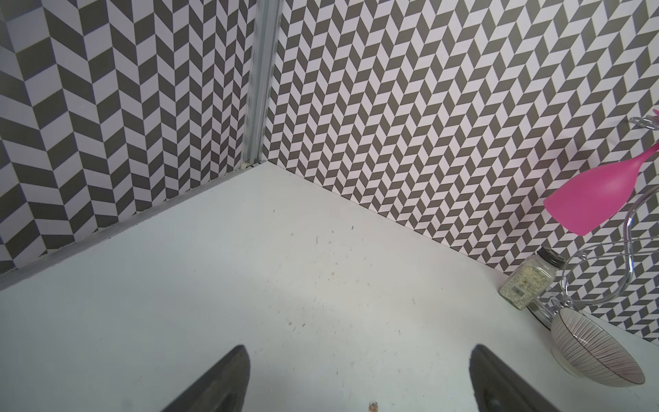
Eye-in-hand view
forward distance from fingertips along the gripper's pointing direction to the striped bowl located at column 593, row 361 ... 0.14 m
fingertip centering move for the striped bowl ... Right 0.33 m, down 0.21 m
